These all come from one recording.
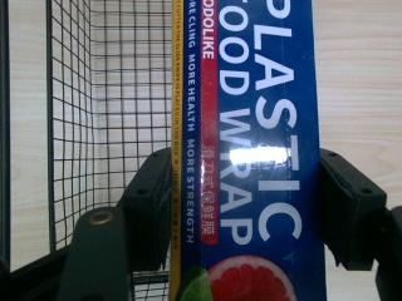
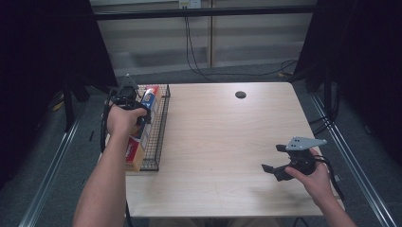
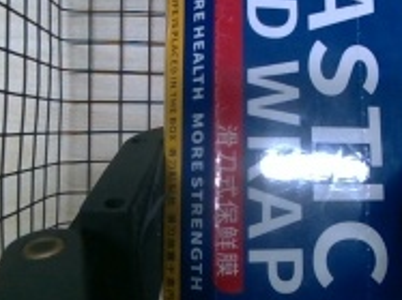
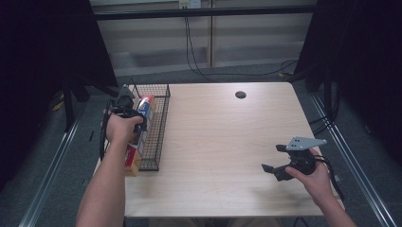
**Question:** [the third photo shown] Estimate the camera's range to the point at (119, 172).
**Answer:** approximately 8.4 cm

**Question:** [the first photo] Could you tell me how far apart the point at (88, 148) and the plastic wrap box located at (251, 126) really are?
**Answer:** approximately 19.5 cm

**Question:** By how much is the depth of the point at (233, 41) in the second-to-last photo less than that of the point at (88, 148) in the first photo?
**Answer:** 15.9 cm

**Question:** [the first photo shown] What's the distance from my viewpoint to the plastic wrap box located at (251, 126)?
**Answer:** approximately 8.5 cm

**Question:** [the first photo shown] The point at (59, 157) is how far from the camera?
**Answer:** approximately 24.4 cm

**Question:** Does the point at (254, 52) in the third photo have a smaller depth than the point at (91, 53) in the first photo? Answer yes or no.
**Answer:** yes

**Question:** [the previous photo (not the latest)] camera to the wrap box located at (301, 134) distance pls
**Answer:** approximately 8.3 cm

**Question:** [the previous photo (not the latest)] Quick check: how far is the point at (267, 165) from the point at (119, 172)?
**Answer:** approximately 2.6 cm

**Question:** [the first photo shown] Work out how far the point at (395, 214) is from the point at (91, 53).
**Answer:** approximately 25.3 cm

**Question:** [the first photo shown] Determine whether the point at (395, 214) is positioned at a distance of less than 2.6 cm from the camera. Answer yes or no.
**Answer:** no

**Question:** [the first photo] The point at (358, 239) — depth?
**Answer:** approximately 7.1 cm

